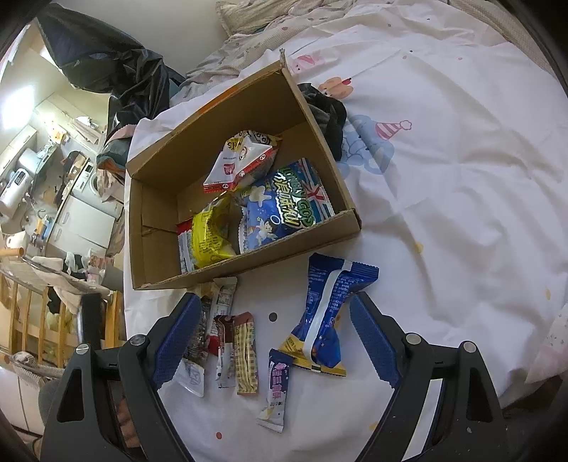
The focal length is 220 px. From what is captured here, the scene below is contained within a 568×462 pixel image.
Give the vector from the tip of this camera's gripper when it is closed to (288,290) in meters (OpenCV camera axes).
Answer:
(0.013, 0.023, 0.105)

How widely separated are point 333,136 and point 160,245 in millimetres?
299

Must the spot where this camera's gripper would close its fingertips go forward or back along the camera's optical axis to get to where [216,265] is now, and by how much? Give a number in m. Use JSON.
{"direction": "forward", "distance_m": 0.057}

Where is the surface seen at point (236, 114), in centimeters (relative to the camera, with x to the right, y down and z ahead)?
(-4.8, -15.3, 24.1)

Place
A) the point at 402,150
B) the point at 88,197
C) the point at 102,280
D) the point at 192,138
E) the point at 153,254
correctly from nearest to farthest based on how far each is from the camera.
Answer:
the point at 402,150 → the point at 192,138 → the point at 153,254 → the point at 102,280 → the point at 88,197

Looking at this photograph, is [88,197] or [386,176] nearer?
[386,176]

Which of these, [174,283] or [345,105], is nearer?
[174,283]

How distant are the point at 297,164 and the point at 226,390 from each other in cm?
28.5

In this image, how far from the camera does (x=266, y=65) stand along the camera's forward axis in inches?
23.37

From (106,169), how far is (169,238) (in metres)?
0.44

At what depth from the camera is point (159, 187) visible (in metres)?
0.34

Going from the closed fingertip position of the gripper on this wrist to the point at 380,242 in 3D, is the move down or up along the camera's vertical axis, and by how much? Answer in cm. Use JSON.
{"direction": "up", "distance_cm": 3.0}

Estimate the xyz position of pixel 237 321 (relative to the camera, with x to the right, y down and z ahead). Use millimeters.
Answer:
(-43, 98, 236)

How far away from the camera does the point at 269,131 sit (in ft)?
0.94

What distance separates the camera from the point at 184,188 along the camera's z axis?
363 millimetres

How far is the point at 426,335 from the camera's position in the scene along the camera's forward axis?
13.9 centimetres

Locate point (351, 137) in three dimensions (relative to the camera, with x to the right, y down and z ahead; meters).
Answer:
(0.109, -0.141, 0.273)

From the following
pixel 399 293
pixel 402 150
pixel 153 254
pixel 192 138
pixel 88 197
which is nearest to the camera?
pixel 399 293

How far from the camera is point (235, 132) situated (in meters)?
0.27

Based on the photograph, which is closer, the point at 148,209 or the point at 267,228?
the point at 267,228

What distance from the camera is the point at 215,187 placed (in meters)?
0.24

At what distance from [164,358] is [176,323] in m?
0.02

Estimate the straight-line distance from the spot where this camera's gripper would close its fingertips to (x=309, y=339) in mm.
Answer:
63

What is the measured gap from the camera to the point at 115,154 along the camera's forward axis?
1.615 ft

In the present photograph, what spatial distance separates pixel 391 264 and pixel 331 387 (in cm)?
12.8

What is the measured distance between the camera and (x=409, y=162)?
20.7cm

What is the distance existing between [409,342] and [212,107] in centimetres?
27.9
